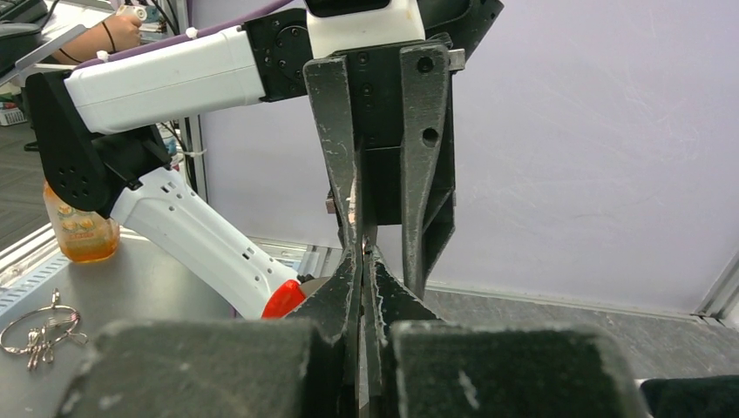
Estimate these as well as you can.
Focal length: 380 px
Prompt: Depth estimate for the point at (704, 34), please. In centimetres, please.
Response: Its depth is about 53.4 centimetres.

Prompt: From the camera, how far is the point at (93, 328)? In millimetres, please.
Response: 518 millimetres.

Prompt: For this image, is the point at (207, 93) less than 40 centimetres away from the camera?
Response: yes

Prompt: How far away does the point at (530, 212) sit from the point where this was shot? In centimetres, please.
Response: Its depth is about 68.3 centimetres.

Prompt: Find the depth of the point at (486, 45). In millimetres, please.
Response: The point at (486, 45) sits about 562 millimetres away.

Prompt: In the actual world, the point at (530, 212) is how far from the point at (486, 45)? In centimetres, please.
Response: Around 30.1 centimetres, point to point.

